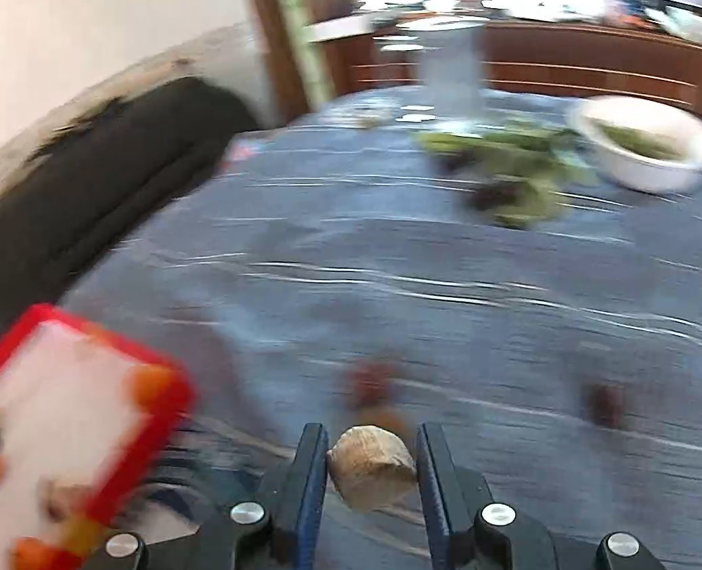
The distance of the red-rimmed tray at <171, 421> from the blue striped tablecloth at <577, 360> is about 24.1 centimetres.
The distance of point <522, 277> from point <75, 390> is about 34.6 centimetres.
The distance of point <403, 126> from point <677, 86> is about 77.7 centimetres.
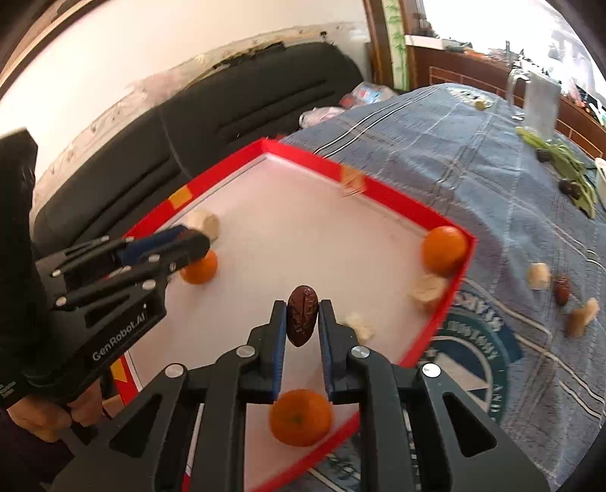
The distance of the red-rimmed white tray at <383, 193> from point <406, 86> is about 143.0 centimetres.
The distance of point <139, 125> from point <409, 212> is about 96.7 centimetres.
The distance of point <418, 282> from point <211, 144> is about 87.5 centimetres.
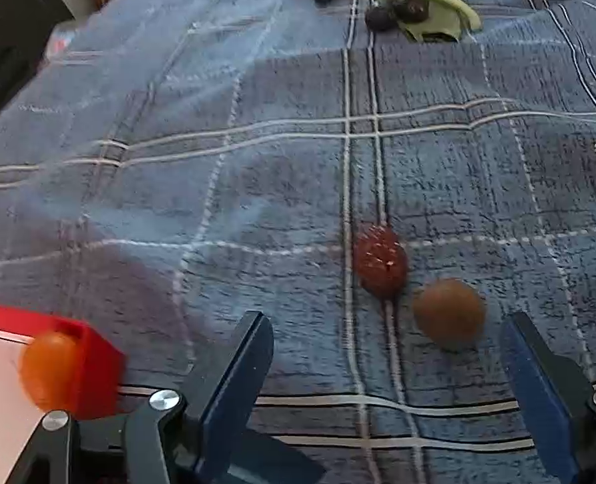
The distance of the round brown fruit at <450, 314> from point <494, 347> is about 2.5 centimetres.
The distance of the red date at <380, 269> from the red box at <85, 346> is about 11.5 centimetres.
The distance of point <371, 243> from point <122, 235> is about 11.9 centimetres.
